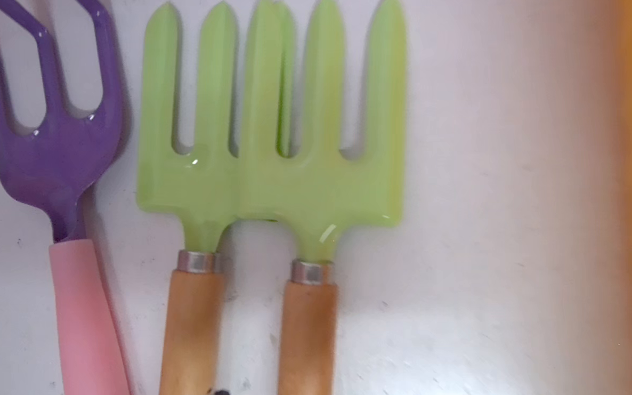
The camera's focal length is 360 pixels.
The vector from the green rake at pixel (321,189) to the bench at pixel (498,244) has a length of 3 inches.
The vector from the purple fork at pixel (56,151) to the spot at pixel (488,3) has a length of 8 inches.
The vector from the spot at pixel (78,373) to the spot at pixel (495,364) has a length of 7 inches.
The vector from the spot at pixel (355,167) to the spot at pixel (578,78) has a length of 4 inches.
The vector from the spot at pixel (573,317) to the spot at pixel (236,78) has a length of 7 inches.
